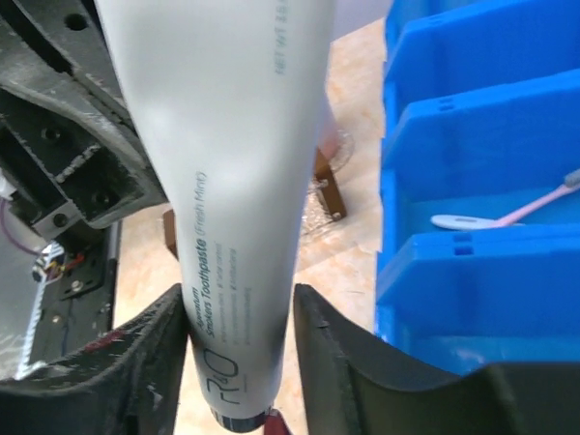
Operator: what is distance of the white toothpaste tube to the camera
Robot: ~74 mm
Operator: How far are the gripper fingertips from the blue bin located at (545, 295)?
Robot: ~240 mm
Operator: Determine the axial distance between the fingertips and the pink toothbrush located at (577, 179).
Robot: ~190 mm
Operator: Horizontal alignment with the pink toothbrush located at (577, 179) requires moving which way, left or right?
Robot: right
